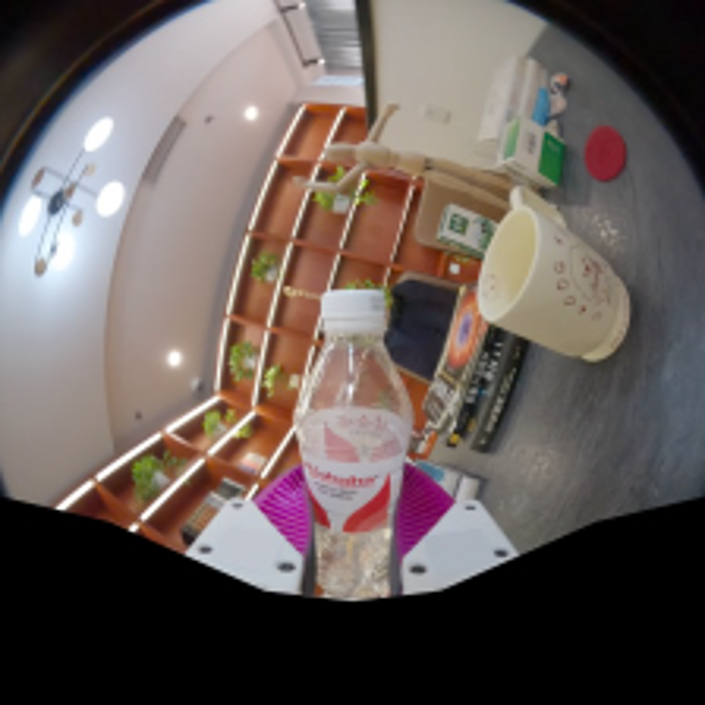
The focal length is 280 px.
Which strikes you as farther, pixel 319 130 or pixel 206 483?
pixel 319 130

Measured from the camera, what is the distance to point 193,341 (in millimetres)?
2156

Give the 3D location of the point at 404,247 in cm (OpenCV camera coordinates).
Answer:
(45.0, -92.8, 229.8)

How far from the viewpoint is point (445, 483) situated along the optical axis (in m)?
0.31

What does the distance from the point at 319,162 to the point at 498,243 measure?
2.42 meters

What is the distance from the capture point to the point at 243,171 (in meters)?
1.91

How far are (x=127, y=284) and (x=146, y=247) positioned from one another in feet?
0.89

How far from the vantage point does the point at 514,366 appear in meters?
0.29

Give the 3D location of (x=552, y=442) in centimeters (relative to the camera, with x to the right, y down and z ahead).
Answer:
(17.9, 8.2, 18.9)

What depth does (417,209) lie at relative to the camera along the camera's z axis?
2.20 metres

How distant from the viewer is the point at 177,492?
1298 mm

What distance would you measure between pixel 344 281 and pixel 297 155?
55.59 inches

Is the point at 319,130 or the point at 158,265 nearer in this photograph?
the point at 158,265

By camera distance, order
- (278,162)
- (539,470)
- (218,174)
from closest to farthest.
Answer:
(539,470)
(218,174)
(278,162)

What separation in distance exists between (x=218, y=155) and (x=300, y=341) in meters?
1.82

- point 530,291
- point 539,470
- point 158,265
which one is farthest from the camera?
point 158,265

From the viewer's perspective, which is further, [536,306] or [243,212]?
[243,212]

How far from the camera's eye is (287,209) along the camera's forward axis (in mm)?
2299

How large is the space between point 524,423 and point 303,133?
303.7cm

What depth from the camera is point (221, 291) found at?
2.35 meters

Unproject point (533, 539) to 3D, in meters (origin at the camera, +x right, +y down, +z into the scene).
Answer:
(0.154, 0.161, 0.150)

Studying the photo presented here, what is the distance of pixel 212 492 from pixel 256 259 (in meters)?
2.02

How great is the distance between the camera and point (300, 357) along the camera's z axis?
2.55 metres
